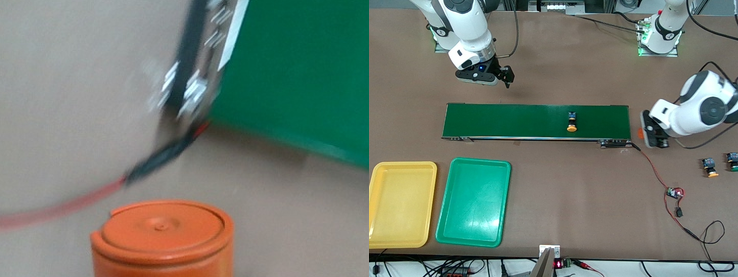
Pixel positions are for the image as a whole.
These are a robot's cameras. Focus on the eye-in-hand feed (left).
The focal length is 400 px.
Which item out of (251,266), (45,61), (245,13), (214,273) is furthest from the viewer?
(251,266)

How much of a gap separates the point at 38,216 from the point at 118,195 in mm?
57

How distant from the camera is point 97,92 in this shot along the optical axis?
281 millimetres

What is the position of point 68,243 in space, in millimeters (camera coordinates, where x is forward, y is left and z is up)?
(279, 83, -75)

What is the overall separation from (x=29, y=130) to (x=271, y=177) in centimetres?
17.9

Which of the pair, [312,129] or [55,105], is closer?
[312,129]

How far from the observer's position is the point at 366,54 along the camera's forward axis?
0.772 feet

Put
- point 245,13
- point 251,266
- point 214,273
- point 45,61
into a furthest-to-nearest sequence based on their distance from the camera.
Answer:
point 251,266
point 45,61
point 245,13
point 214,273

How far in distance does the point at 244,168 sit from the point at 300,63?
98mm

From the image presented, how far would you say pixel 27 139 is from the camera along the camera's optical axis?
274mm

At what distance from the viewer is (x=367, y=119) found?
23.8cm

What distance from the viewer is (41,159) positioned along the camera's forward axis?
27.6cm

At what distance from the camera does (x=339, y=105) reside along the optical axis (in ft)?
0.770

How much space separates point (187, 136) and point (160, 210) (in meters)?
0.157

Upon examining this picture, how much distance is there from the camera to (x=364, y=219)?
31.7 centimetres

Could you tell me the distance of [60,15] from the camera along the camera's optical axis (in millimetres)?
275

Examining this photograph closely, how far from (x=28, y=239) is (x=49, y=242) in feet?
0.048

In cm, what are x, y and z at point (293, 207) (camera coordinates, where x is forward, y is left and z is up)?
(30.7, -8.6, -5.5)

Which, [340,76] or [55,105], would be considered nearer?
[340,76]

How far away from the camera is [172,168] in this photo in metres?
0.290

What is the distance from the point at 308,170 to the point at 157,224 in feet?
0.699

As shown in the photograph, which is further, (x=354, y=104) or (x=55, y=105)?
(x=55, y=105)

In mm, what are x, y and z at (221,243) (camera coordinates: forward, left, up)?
(111, -11, -30)
